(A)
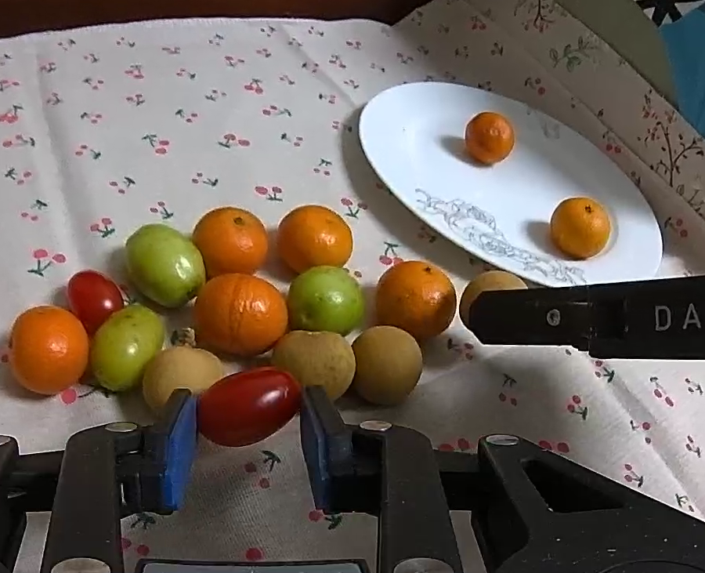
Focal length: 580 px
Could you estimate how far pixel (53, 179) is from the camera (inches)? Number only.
9.7

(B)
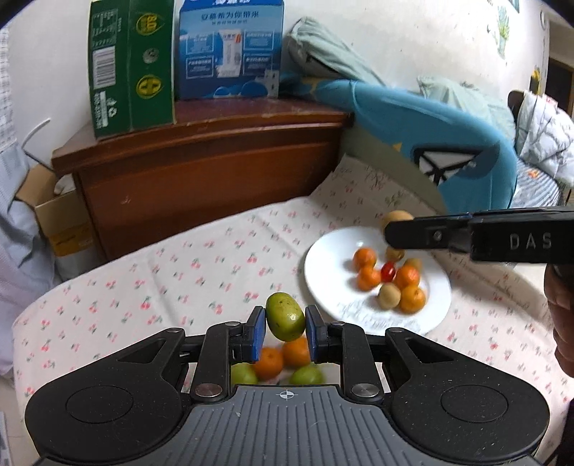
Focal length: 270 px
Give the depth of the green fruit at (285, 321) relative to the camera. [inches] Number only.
5.8

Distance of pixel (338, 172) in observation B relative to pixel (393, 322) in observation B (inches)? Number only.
11.9

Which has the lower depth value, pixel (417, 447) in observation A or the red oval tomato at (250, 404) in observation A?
pixel (417, 447) in observation A

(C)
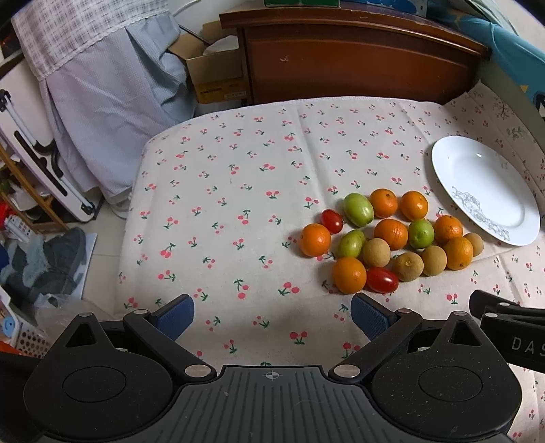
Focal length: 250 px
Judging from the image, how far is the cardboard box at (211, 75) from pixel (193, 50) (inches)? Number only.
5.4

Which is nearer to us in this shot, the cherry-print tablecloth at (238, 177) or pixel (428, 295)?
pixel (428, 295)

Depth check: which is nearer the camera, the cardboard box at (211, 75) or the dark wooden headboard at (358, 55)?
dark wooden headboard

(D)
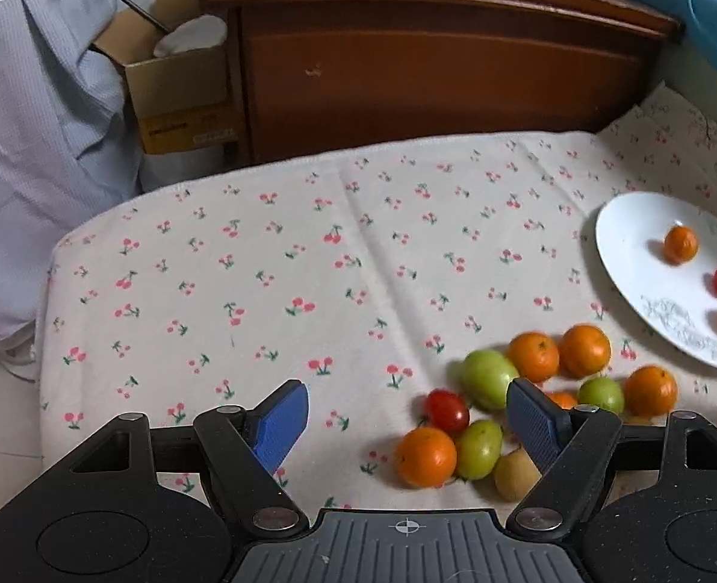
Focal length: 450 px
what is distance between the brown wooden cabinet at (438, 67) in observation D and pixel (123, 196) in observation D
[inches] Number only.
16.4

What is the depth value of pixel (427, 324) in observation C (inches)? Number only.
3.3

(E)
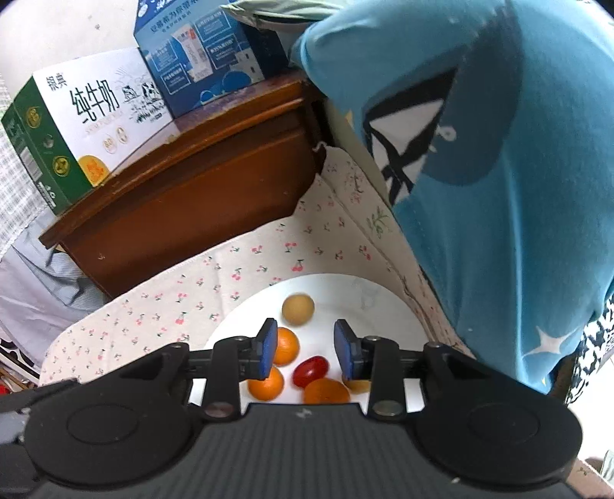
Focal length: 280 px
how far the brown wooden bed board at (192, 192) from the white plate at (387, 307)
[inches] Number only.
10.7

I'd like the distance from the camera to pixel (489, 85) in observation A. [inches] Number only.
17.5

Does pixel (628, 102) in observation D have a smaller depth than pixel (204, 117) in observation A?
No.

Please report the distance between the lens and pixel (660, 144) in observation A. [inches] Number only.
13.8

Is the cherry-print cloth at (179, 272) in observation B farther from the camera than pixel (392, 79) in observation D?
No.

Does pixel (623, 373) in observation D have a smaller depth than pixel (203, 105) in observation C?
Yes.

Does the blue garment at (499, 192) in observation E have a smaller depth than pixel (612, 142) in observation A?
Yes.

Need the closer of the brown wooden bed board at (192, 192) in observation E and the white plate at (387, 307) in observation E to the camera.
white plate

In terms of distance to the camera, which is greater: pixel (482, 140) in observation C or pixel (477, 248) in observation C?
pixel (482, 140) in observation C

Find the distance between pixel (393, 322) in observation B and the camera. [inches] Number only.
11.0

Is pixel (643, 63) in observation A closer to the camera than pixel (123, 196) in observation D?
Yes.

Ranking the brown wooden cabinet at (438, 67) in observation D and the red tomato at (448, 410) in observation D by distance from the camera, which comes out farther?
brown wooden cabinet

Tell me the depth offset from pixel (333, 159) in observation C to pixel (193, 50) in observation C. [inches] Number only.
8.3

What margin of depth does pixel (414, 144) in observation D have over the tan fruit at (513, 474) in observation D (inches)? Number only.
8.0

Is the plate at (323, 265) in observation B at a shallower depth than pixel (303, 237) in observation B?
Yes.

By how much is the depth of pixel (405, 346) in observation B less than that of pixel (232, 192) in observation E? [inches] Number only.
10.5

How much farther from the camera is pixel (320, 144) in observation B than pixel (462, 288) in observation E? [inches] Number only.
13.7

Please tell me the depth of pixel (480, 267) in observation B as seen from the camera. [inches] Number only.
12.1

